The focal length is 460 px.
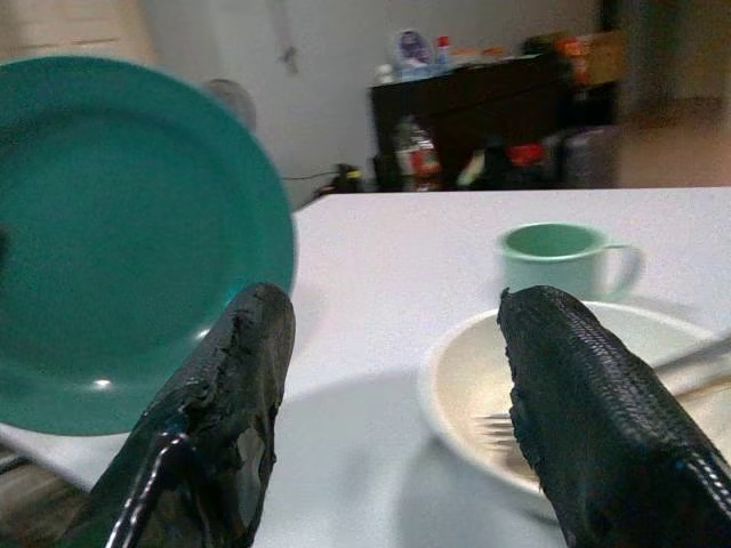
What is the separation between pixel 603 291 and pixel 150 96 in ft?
1.173

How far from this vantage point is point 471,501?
0.875ft

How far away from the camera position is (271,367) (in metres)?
0.079

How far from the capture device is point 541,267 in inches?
14.40

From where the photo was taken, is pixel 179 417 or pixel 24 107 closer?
pixel 179 417

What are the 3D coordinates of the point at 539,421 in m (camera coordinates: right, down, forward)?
(0.029, 0.026, 0.076)

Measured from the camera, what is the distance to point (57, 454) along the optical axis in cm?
34.9

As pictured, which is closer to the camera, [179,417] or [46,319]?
[179,417]

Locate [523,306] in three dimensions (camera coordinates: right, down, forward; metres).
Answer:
(0.030, 0.007, 0.088)

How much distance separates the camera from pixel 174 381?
0.209 ft

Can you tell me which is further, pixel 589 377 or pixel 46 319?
pixel 46 319

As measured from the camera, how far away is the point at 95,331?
25.9 centimetres

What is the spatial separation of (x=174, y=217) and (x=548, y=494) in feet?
0.833

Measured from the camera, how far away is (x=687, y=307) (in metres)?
0.409

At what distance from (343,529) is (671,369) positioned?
20.2 centimetres

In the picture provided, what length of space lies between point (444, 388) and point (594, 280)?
176mm

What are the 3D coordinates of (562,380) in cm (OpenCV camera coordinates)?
(3.0, 1.7, 7.0)

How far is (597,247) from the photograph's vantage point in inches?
15.52

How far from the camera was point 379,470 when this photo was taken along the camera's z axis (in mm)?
298

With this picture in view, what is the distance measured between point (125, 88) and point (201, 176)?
0.061 metres

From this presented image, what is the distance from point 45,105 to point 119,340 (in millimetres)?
132
